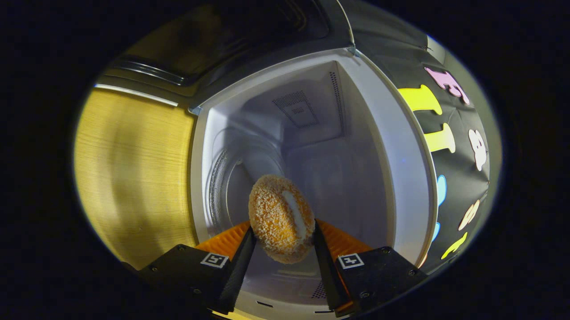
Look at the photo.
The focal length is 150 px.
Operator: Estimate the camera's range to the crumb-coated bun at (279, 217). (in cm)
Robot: 10.7 cm.
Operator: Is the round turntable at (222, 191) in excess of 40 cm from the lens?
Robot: No.
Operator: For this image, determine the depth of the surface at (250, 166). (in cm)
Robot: 21.9 cm.
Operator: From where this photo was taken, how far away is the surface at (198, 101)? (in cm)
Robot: 14.9 cm.
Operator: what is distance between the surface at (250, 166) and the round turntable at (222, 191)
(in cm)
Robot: 7.1 cm.
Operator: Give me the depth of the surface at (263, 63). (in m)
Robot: 0.115 m.
